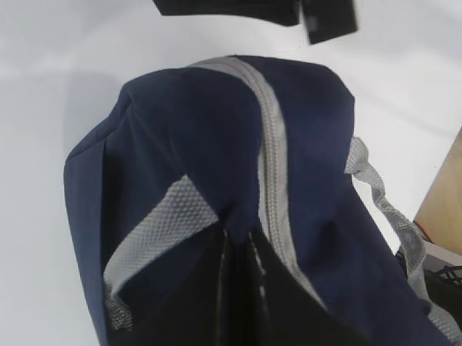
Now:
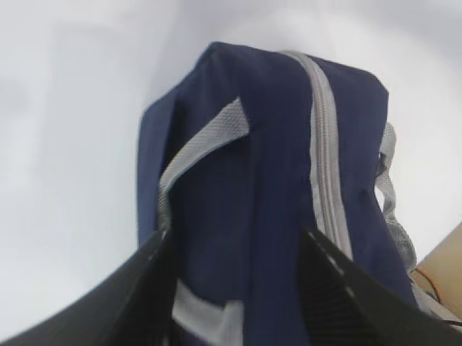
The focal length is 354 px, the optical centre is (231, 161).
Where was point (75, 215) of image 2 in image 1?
[11, 314]
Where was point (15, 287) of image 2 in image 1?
out of view
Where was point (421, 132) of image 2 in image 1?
[372, 93]
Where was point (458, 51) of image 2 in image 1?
out of view
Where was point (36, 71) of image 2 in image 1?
out of view
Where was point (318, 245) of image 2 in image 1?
on the gripper
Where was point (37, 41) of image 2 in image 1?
out of view
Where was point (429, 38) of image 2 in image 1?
out of view
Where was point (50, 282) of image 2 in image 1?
out of view
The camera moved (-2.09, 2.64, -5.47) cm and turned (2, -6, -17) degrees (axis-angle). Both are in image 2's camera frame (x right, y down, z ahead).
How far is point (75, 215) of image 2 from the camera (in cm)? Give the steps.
Same point in image 1: (11, 314)
Lens distortion: small
Corrected for the turn = (11, 314) rotated by (-2, 6, 17) degrees = (23, 256)
Parallax in x = 23 - 75 = -52 px
Pixels from centre = 23 - 231 = -208 px
Depth = (focal length * move right - pixels from centre * move ahead) / parallax = (354 * (-2.09) - (-208) * (-5.47)) / (-52) = (-739.86 - 1137.76) / (-52) = -1877.62 / (-52) = 36.1 cm
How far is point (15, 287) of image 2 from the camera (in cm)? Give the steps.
Same point in image 1: out of view, so can't triangulate
Depth by eye: about 34.5 cm
